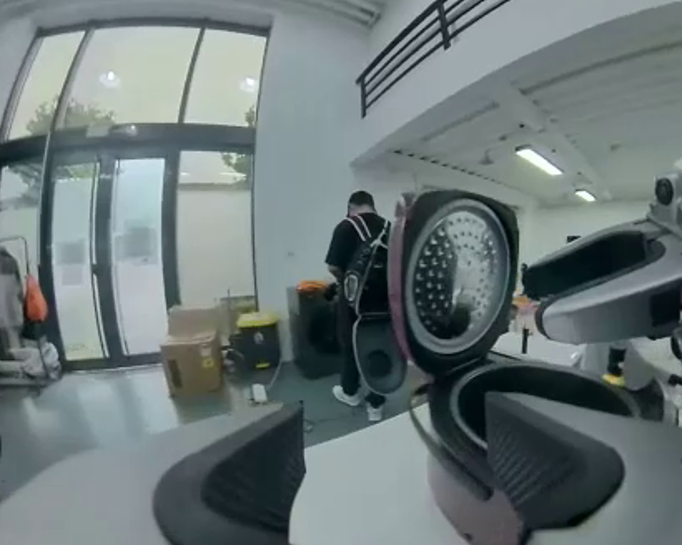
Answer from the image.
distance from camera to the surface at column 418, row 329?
0.31 m.
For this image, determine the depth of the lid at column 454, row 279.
0.34 m.
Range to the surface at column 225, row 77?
2.69 m.
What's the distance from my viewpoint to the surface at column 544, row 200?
4.38 m.
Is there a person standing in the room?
Yes, there is.
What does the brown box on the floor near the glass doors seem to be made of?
Cardboard
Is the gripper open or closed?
The gripper is open, with a wide gap between its two fingers.
